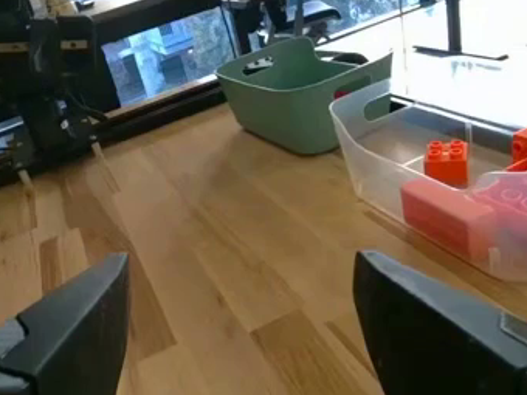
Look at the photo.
Under 80 cm from my fingertips to the orange block at (447,155)? True or false? -> True
Check whether the end effector's approach axis comes within 3 cm of the green bin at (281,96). True or false? -> False
Determine the axial distance between the fingertips and the green bin. Use a full sentence. -> The gripper's remaining advance to be level with the green bin is 40.1 cm.
